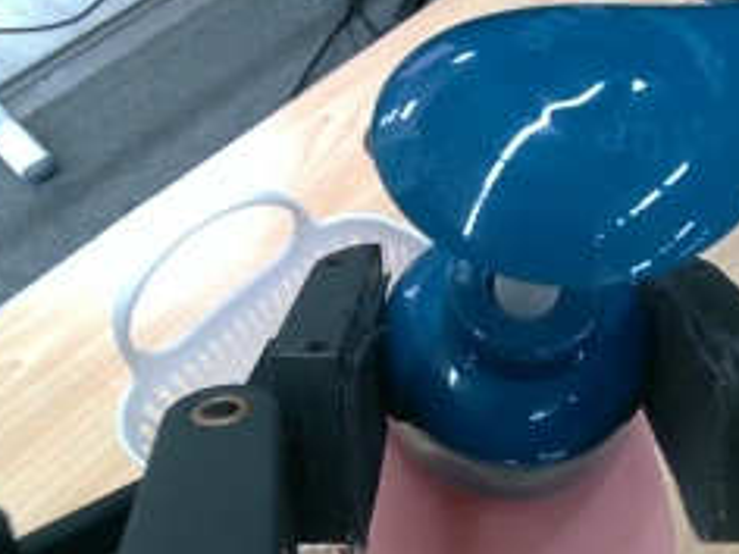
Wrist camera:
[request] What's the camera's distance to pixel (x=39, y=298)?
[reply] 428 millimeters
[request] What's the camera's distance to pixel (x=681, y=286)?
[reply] 89 millimeters
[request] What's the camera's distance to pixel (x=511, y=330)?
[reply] 82 millimeters
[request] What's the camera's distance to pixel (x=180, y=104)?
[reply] 1486 millimeters
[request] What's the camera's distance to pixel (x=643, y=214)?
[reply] 61 millimeters
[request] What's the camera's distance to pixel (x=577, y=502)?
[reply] 96 millimeters
